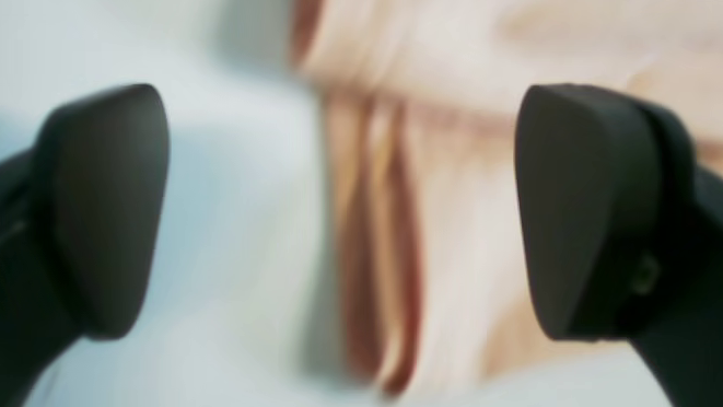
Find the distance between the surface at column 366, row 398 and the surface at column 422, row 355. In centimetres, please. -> Approximately 1.9 centimetres.
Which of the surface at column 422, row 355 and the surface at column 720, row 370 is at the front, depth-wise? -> The surface at column 720, row 370.
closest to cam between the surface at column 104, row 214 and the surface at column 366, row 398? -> The surface at column 104, row 214.
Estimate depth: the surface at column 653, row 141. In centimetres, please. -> Approximately 7.5 centimetres.
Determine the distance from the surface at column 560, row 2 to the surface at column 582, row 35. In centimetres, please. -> Approximately 1.2 centimetres.
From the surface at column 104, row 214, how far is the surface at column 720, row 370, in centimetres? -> Approximately 8.2 centimetres.
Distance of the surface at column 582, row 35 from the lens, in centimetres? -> Approximately 18.0 centimetres.
